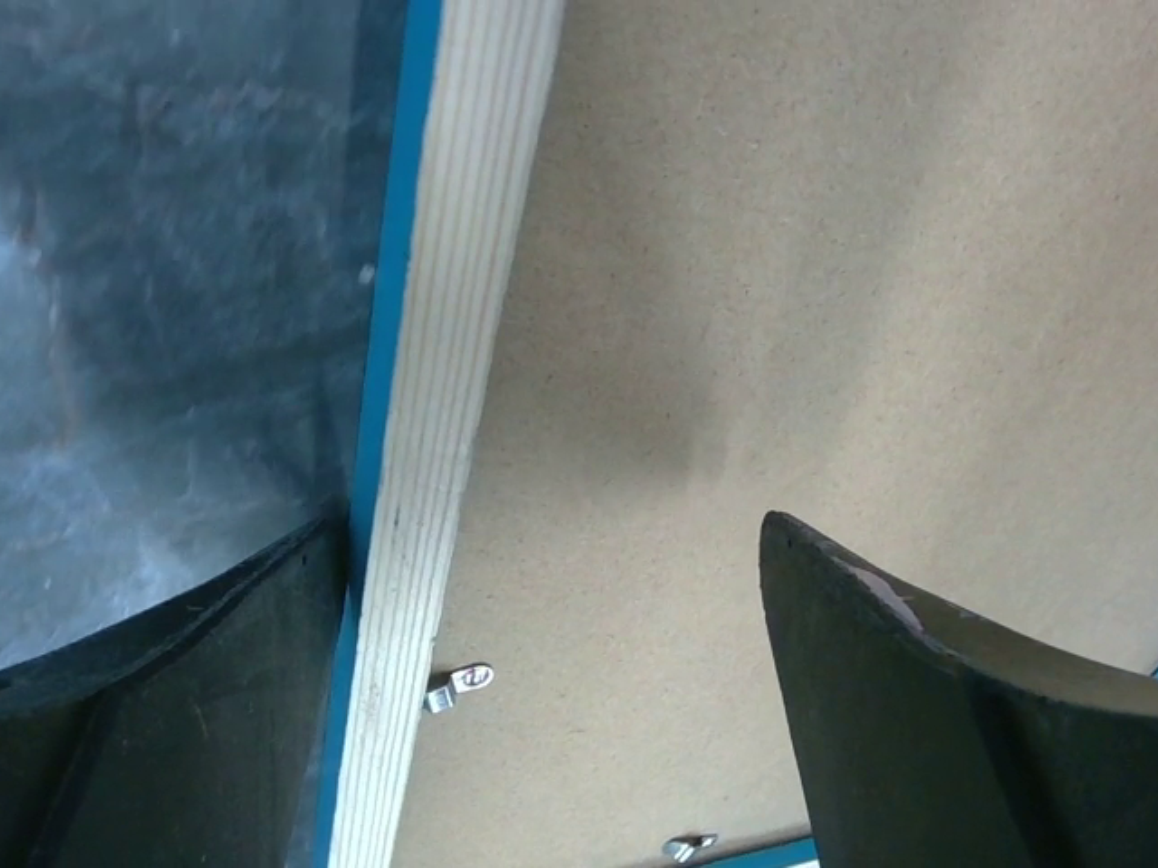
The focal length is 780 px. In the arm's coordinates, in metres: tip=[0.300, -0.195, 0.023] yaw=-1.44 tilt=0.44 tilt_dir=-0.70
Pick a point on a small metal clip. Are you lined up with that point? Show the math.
Small metal clip: at (460, 684)
Going straight down, the gripper lands at: (530, 496)
Error right in the image ~ -0.018 m
Error up in the image ~ -0.053 m
Image right, in the arm's axes = (cos(yaw), sin(yaw)) = (cos(-1.44), sin(-1.44)) = (0.130, -0.991)
Image up, in the arm's axes = (-sin(yaw), cos(yaw)) = (0.991, 0.130)
Move = error right * image right + error up * image up = -0.018 * (0.130, -0.991) + (-0.053) * (0.991, 0.130) = (-0.055, 0.011) m
Goal = tip + move = (0.300, -0.195) + (-0.055, 0.011) = (0.245, -0.184) m
Length of the move = sqrt((-0.055)**2 + 0.011**2) = 0.056 m
Lined up (within 0.02 m)? 0.056 >= 0.02, so no
